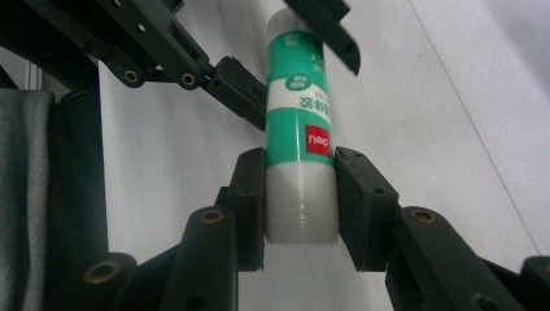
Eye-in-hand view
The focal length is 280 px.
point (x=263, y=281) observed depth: 5.3 in
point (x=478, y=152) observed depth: 5.0 in
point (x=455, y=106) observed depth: 5.3 in
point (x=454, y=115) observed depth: 5.3 in
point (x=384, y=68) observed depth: 5.8 in
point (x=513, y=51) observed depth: 5.3 in
